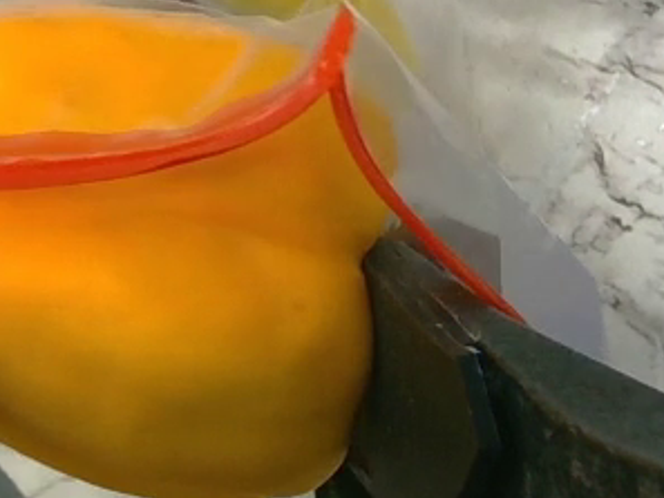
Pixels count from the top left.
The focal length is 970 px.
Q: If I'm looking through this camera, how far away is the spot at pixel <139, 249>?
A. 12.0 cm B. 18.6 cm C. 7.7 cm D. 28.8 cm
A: A
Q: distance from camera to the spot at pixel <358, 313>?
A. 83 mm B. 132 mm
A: B
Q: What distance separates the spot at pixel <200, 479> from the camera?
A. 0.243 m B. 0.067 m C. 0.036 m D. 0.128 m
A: D
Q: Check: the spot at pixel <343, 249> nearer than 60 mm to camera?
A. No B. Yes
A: A
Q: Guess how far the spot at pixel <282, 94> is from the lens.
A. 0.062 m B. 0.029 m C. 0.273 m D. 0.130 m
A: D
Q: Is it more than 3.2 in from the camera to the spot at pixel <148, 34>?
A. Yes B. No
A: A
